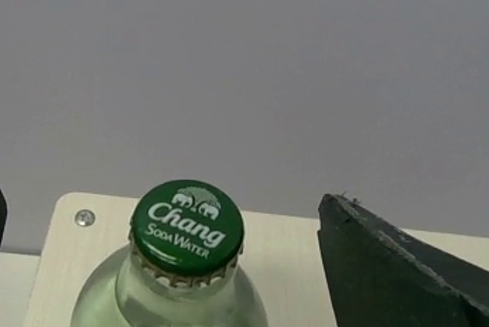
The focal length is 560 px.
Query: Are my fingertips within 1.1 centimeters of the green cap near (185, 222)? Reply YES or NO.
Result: NO
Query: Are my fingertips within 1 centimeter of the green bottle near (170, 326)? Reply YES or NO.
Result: NO
